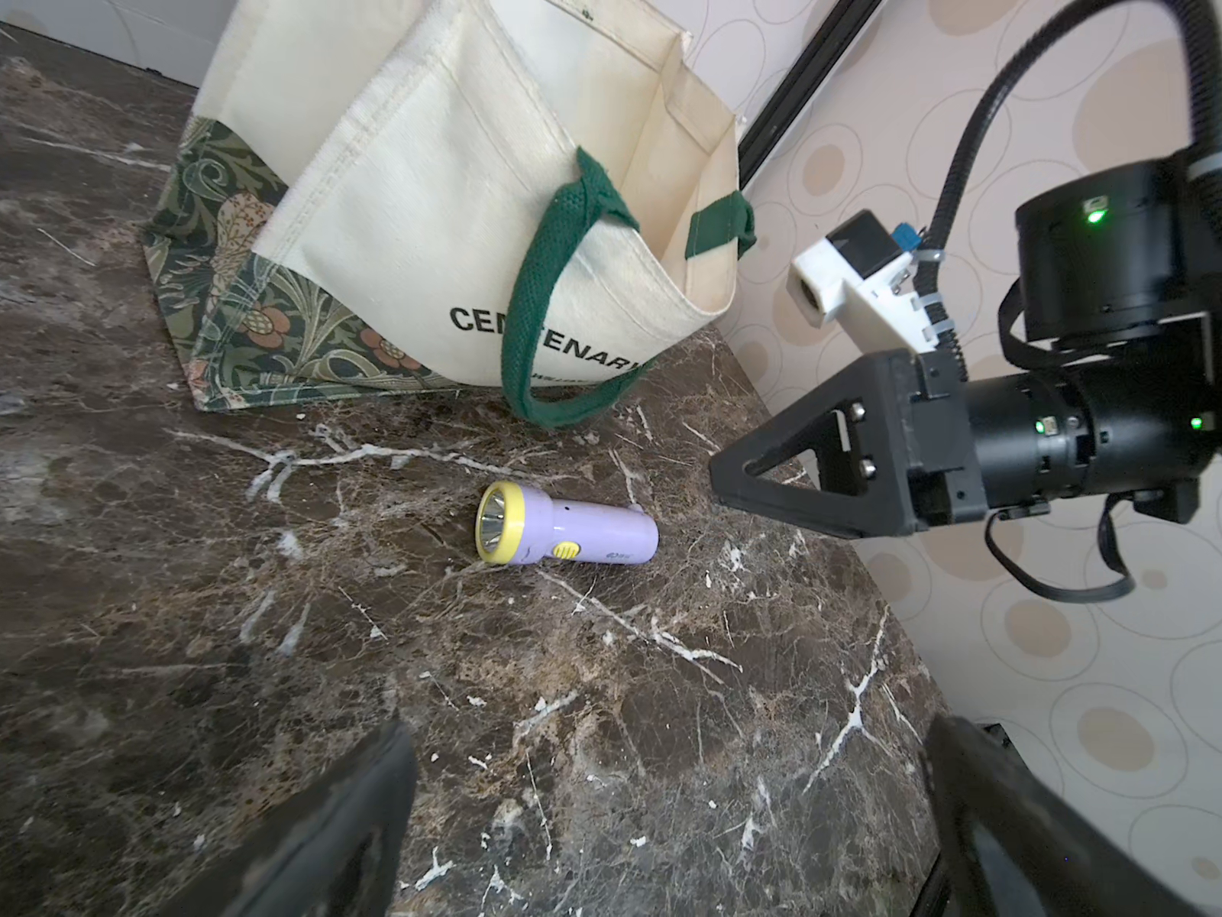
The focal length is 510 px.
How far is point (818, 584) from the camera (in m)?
0.515
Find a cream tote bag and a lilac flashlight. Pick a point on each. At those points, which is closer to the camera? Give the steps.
Cream tote bag: at (454, 205), depth ≈ 21.7 cm
Lilac flashlight: at (530, 526), depth ≈ 29.4 cm
Compare the depths: 21.7 < 29.4
Closer to the camera: cream tote bag
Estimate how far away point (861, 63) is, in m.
0.627
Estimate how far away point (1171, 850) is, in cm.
48.8
